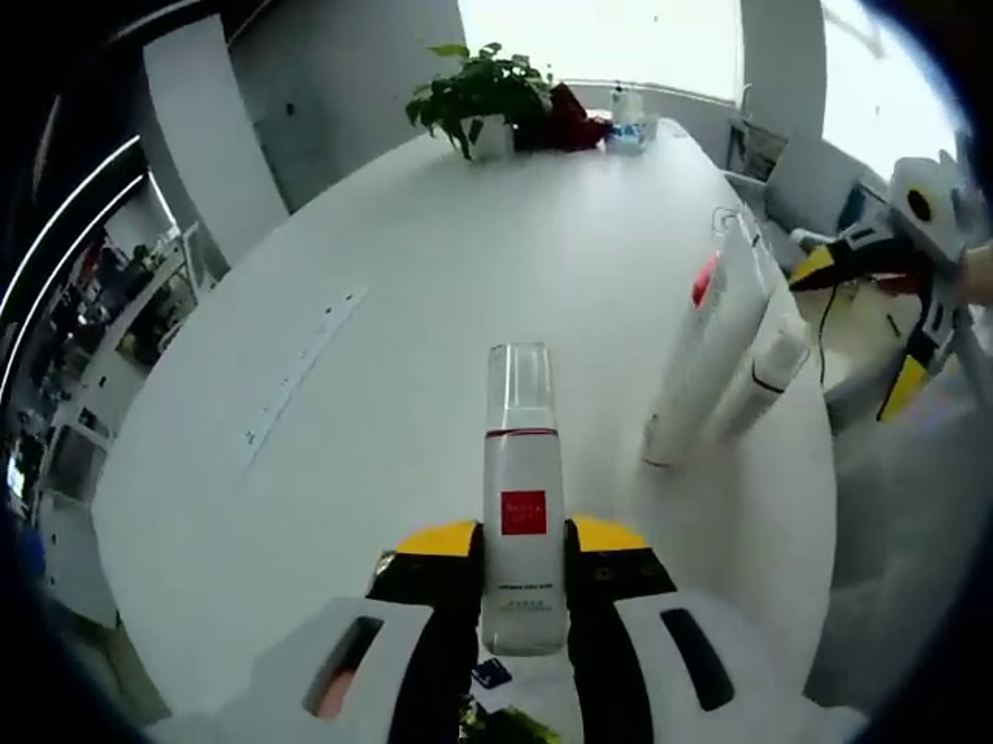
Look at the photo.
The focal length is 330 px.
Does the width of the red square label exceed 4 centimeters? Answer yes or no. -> No.
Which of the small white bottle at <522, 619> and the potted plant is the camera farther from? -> potted plant
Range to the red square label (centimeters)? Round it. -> 10
